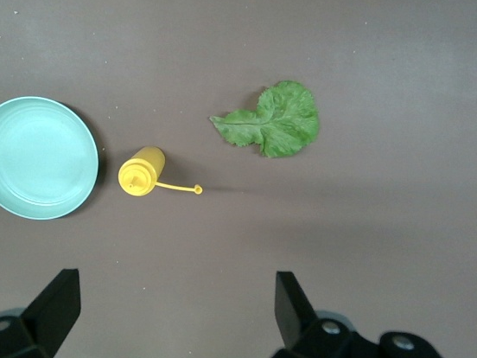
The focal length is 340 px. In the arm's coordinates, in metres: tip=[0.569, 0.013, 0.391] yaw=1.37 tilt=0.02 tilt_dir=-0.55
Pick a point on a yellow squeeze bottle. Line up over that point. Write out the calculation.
Yellow squeeze bottle: at (140, 172)
Where the gripper would land: (195, 161)
Gap right in the image ≈ -0.062 m
Gap up in the image ≈ 0.010 m (measured in the arm's xy plane; from this camera angle, the point appears below the landing spot)
Image right, in the arm's axes = (cos(yaw), sin(yaw)) = (cos(1.37), sin(1.37)) = (0.199, 0.980)
Image up, in the arm's axes = (-sin(yaw), cos(yaw)) = (-0.980, 0.199)
Move = gap right × image right + gap up × image up = -0.062 × (0.199, 0.980) + 0.010 × (-0.980, 0.199) = (-0.022, -0.059) m
New position = tip + move = (0.569, 0.013) + (-0.022, -0.059) = (0.547, -0.046) m
Distance to move = √((-0.022)² + (-0.059)²) = 0.063 m
Lined up already (within 0.02 m)? 0.063 ≥ 0.02, so no
